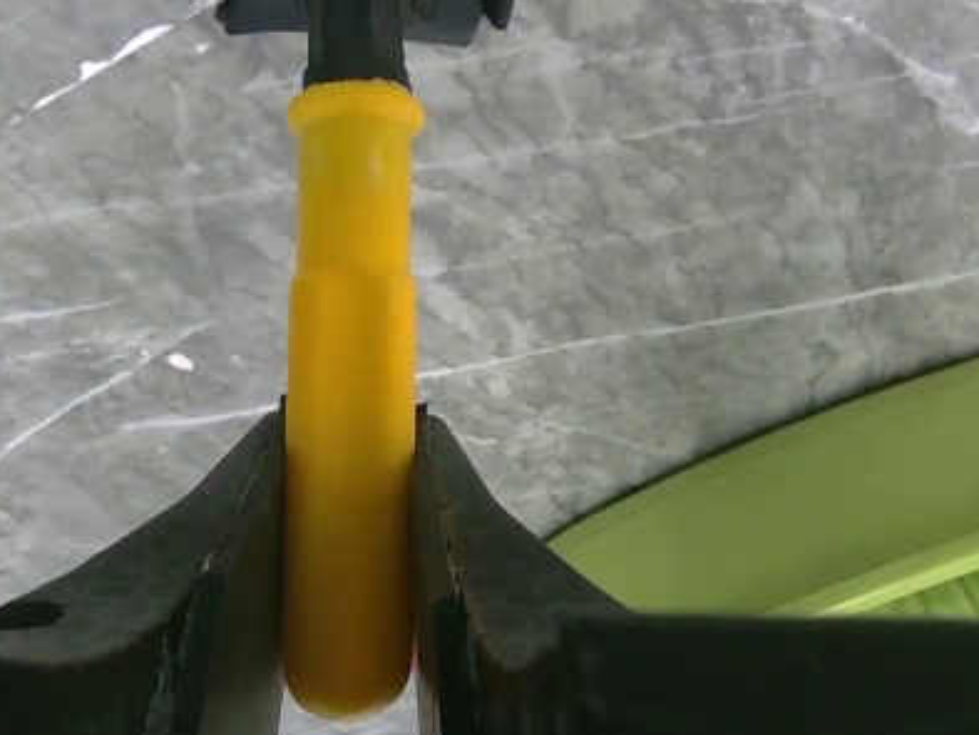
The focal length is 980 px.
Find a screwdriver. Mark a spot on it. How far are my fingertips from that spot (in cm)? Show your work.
Where the fingertips would meet: at (350, 432), depth ≈ 14.9 cm
Screwdriver: at (351, 341), depth ≈ 12.3 cm
Forward = object depth - fingertip depth = 12.3 - 14.9 = -2.6 cm
Right of the fingertips ≈ 0.1 cm
Down from the fingertips ≈ -1.5 cm
Distance = √(forward² + right² + down²) = √((-2.6)² + 0.1² + (-1.5)²) = 3.0 cm
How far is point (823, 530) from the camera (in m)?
0.294
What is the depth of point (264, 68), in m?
0.220
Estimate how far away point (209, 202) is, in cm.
24.2
